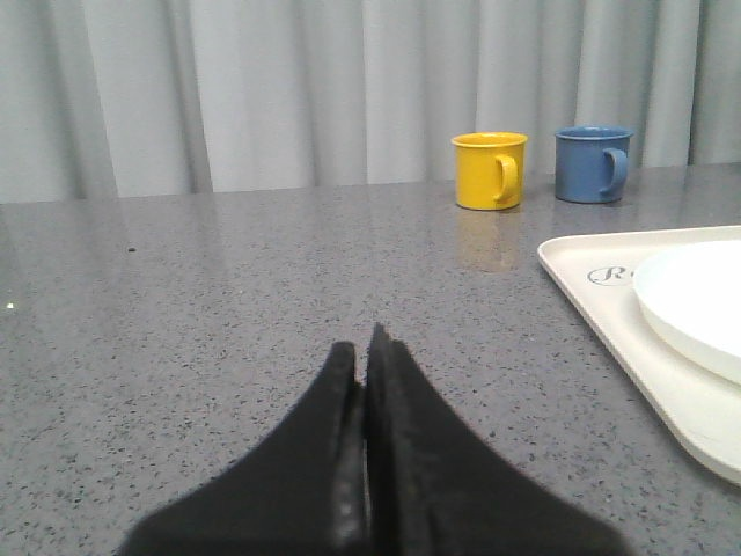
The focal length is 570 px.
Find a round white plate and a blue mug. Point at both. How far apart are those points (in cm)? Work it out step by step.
Round white plate: at (695, 300), depth ≈ 35.2 cm
Blue mug: at (591, 163), depth ≈ 56.3 cm
Offset across the image ≈ 11.8 cm
Depth offset = 56.3 − 35.2 = 21.1 cm
Straight-line distance = √(offset across the image² + depth offset²) = √(11.8² + 21.1²) = 24.2 cm
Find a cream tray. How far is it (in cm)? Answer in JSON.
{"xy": [603, 307], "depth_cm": 35.5}
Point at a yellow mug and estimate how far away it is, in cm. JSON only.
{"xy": [490, 170], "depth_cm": 56.5}
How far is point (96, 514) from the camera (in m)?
0.222
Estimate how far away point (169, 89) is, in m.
0.698
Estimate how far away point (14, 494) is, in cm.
23.7
